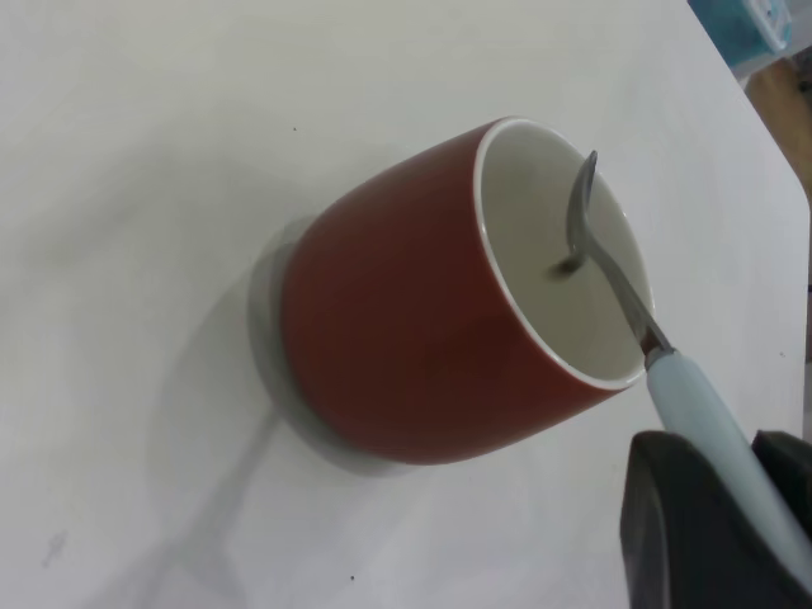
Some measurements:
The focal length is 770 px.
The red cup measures 9 centimetres across.
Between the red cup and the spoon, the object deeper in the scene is the red cup.
